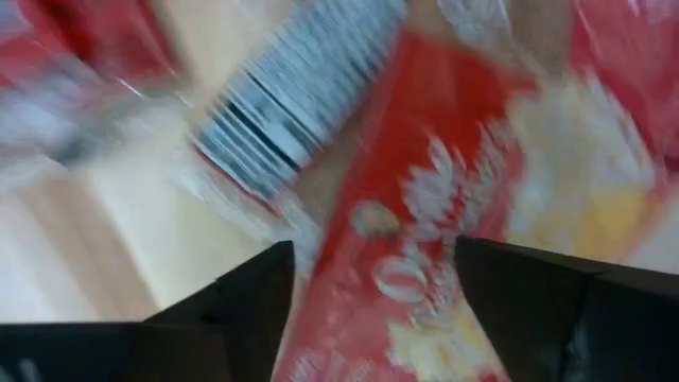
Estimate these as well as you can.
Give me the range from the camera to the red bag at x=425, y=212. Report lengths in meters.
0.14 m
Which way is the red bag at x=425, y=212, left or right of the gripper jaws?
Right
